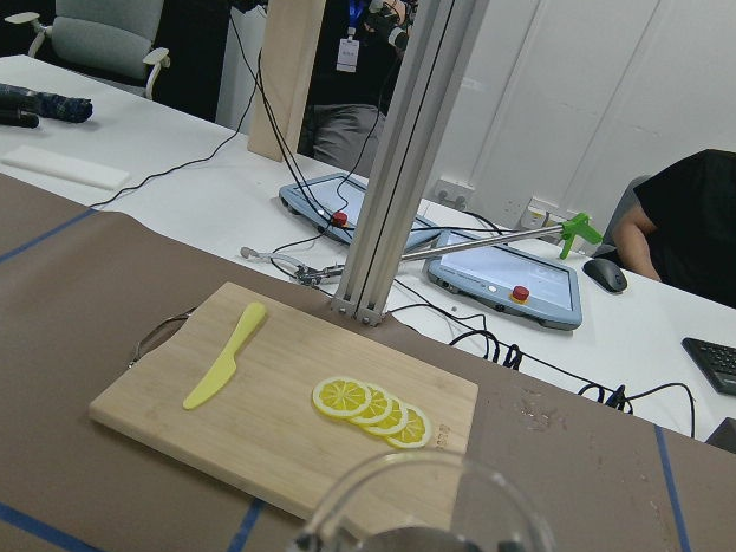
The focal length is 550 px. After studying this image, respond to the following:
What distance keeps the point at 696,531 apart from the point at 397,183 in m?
0.475

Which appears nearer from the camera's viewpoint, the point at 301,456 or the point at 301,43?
the point at 301,456

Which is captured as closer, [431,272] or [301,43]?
[431,272]

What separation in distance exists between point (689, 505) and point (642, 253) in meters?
1.061

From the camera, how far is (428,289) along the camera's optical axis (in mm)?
1004

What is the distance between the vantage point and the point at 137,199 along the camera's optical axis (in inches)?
40.01

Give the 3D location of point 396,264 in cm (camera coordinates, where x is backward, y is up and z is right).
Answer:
(-64.5, 1.4, 3.3)

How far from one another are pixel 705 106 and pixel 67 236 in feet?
7.795

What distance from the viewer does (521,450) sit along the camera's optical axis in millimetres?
589

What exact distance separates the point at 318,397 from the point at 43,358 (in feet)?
0.881

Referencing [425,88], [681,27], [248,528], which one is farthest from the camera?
[681,27]

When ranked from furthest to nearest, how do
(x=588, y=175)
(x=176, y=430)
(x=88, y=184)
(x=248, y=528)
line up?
(x=588, y=175) → (x=88, y=184) → (x=176, y=430) → (x=248, y=528)

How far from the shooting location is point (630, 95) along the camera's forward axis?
2231mm

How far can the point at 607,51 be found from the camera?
2.175 metres

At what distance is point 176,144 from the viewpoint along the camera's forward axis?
4.131ft

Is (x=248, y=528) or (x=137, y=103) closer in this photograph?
(x=248, y=528)

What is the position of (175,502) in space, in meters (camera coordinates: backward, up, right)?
(-0.444, -0.184, -0.156)

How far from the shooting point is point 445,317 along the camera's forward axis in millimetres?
940

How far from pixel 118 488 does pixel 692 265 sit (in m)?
1.520

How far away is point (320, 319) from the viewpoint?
65.8cm

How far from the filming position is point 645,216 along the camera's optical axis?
1.562m

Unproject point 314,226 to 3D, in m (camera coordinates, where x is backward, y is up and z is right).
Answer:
(-1.089, 0.099, -0.106)

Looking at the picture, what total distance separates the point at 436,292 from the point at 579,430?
1.356 ft
